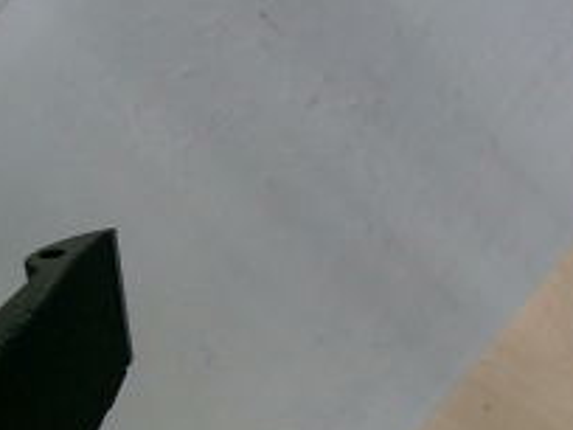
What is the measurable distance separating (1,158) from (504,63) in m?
0.237

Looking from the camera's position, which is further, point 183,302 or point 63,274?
point 183,302

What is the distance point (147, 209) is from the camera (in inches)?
11.13

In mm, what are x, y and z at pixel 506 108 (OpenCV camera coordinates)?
(107, -51, 295)

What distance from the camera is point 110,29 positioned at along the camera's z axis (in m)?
0.282

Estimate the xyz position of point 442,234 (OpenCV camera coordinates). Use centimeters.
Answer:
(7.6, 1.0, 29.3)

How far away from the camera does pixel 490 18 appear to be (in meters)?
0.295

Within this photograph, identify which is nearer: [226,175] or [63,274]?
[63,274]

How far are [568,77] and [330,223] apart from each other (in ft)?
0.452

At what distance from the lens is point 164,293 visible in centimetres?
28.3

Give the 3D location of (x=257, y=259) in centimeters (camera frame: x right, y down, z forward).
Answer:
(-1.3, 2.1, 28.6)

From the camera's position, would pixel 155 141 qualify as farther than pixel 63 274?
Yes

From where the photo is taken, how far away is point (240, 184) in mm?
286

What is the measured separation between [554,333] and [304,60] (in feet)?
0.629

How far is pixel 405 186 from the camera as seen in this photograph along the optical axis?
0.956 feet

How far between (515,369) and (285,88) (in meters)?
0.188

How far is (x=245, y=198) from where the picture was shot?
286mm

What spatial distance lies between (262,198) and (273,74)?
5.7 centimetres

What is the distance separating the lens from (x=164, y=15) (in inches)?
11.17

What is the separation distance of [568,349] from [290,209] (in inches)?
6.67

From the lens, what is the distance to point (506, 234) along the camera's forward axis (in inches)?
11.63
